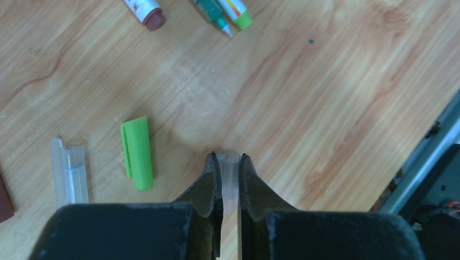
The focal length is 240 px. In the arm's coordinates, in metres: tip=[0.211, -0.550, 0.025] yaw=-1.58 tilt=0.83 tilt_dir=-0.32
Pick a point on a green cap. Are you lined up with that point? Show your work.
Green cap: at (133, 128)
Going straight down, the gripper lands at: (227, 156)
Error right in the image ≈ -0.057 m
Error up in the image ≈ 0.020 m
Image right, in the arm's axes = (cos(yaw), sin(yaw)) = (cos(-1.58), sin(-1.58)) = (-0.009, -1.000)
Image up, in the arm's axes = (-sin(yaw), cos(yaw)) = (1.000, -0.009)
Move = error right × image right + error up × image up = -0.057 × (-0.009, -1.000) + 0.020 × (1.000, -0.009) = (0.021, 0.057) m
New position = tip + move = (0.211, -0.550) + (0.021, 0.057) = (0.232, -0.493) m
Distance to move = √(0.021² + 0.057²) = 0.061 m
Lined up (within 0.02 m)? 0.061 ≥ 0.02, so no
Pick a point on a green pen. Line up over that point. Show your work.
Green pen: at (213, 13)
Going straight down, the gripper lands at: (227, 156)
Error right in the image ≈ -0.014 m
Error up in the image ≈ 0.086 m
Image right, in the arm's axes = (cos(yaw), sin(yaw)) = (cos(-1.58), sin(-1.58)) = (-0.009, -1.000)
Image up, in the arm's axes = (-sin(yaw), cos(yaw)) = (1.000, -0.009)
Move = error right × image right + error up × image up = -0.014 × (-0.009, -1.000) + 0.086 × (1.000, -0.009) = (0.086, 0.013) m
New position = tip + move = (0.211, -0.550) + (0.086, 0.013) = (0.297, -0.537) m
Distance to move = √(0.086² + 0.013²) = 0.087 m
Lined up before moving (within 0.02 m)? 0.087 ≥ 0.02, so no
